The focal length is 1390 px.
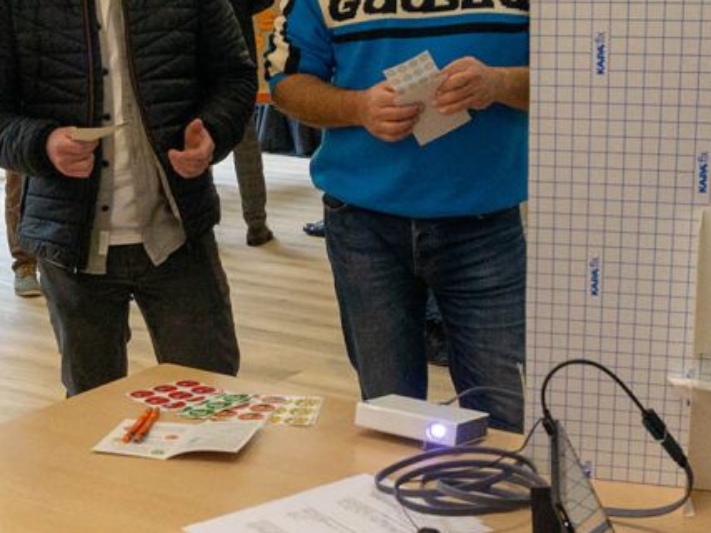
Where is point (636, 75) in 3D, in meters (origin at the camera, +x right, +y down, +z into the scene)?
(0.29, -0.20, 1.44)

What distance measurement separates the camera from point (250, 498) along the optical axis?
1498 mm

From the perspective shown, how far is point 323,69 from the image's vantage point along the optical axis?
228cm

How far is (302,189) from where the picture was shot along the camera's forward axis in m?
7.66

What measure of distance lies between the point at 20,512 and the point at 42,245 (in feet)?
3.37

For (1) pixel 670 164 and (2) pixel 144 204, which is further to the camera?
(2) pixel 144 204

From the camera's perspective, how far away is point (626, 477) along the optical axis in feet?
5.06

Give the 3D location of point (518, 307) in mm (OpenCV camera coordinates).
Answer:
(255, 64, 2212)

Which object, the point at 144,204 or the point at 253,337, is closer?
the point at 144,204

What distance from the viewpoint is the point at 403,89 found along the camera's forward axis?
2.04m

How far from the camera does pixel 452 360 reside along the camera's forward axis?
7.67ft

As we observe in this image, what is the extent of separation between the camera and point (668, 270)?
147 centimetres

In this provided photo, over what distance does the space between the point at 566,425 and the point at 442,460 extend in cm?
14

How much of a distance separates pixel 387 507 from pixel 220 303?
110cm

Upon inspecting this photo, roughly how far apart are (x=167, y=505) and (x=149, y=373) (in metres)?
0.53

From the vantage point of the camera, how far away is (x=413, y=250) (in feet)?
7.21

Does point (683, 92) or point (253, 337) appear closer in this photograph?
point (683, 92)

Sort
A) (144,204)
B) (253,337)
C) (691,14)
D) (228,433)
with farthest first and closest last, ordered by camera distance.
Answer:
(253,337) → (144,204) → (228,433) → (691,14)

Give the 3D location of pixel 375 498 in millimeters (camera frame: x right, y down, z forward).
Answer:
(20, 249, 1503)

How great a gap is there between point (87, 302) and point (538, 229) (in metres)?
1.17

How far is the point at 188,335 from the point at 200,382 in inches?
23.1

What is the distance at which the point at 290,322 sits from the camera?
194 inches

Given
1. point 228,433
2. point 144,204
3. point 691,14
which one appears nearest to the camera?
point 691,14
